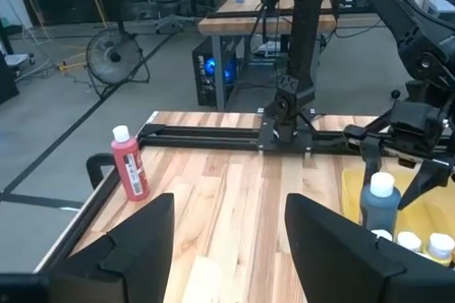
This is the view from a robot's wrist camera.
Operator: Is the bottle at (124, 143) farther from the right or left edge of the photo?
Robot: Right
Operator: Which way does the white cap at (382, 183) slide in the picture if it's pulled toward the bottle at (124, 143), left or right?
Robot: Left
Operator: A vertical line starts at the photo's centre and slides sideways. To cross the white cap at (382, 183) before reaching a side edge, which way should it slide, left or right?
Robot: Right
